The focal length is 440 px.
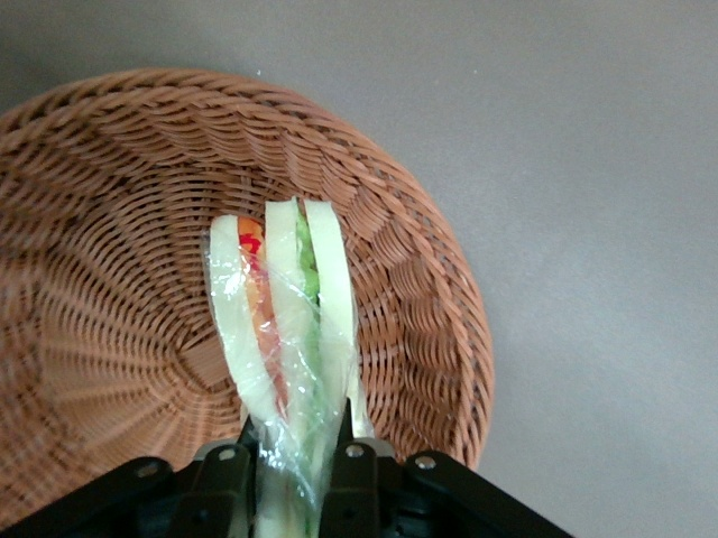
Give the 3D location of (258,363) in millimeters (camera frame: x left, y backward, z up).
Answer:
(31, -131, -27)

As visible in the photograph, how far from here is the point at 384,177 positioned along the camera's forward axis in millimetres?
192

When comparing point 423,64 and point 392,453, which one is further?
point 423,64

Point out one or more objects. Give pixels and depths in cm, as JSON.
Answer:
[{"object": "sandwich", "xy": [286, 336], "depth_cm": 13.5}]

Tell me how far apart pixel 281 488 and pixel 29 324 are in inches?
8.53

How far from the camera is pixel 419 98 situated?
0.768 feet

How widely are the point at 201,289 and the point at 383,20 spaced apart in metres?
0.17

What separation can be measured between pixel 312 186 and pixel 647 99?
0.608ft

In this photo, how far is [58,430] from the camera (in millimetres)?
262

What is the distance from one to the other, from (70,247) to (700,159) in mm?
350

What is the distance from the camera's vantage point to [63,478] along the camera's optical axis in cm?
26.1

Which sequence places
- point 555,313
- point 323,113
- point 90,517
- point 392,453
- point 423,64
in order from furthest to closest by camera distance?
point 555,313 > point 423,64 > point 323,113 > point 392,453 > point 90,517

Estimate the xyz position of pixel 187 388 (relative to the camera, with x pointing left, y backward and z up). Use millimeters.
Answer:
(102, -254, -67)

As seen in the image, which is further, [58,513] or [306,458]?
[306,458]

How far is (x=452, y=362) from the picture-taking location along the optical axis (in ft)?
0.69

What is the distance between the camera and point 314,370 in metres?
0.13

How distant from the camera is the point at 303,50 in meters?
0.23

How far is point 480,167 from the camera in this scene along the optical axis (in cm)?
24.0
